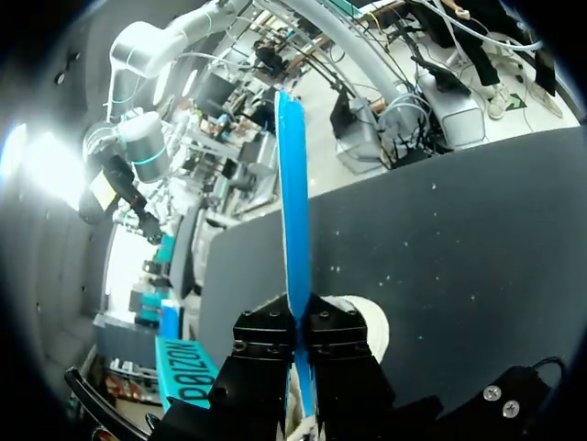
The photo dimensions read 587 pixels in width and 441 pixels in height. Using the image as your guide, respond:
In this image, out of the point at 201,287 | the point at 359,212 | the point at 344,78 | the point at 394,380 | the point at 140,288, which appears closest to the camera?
the point at 394,380

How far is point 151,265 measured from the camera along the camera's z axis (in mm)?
3579

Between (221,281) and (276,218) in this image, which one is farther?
(221,281)

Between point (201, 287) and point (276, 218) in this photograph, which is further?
point (201, 287)

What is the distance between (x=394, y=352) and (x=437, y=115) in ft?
2.897

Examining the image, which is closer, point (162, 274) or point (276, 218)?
point (276, 218)

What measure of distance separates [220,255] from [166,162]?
12.00 inches

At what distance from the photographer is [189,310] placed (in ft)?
3.428

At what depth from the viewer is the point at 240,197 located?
248.0 centimetres

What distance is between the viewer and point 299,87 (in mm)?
2607

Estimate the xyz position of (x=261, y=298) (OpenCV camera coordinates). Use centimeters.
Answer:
(-6.9, 12.0, 31.0)

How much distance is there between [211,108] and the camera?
181.9cm

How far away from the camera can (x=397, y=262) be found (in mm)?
166

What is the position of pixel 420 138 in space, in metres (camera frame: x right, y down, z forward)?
(0.587, -0.443, 0.759)

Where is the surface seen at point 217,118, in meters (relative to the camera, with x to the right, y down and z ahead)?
(-1.079, -1.384, 2.023)

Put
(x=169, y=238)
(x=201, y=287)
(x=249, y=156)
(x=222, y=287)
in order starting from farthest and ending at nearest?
1. (x=169, y=238)
2. (x=249, y=156)
3. (x=201, y=287)
4. (x=222, y=287)

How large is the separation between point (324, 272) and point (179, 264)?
55.78 inches

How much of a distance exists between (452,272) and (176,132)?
203.7 cm

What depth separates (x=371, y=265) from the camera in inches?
7.36

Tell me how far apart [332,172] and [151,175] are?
4.059 feet

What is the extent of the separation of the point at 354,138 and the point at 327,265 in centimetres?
84.4

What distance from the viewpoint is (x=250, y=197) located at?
2.209 m

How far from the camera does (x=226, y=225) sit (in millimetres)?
1338
